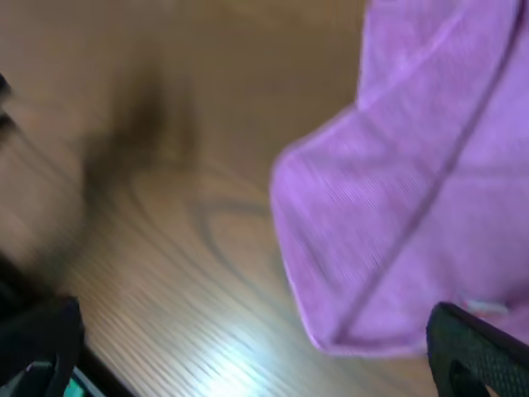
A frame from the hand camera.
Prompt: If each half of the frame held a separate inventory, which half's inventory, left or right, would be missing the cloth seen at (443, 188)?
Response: left

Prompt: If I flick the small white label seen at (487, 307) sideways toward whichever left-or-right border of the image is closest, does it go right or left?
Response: right

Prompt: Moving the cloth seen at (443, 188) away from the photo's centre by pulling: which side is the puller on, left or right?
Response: right

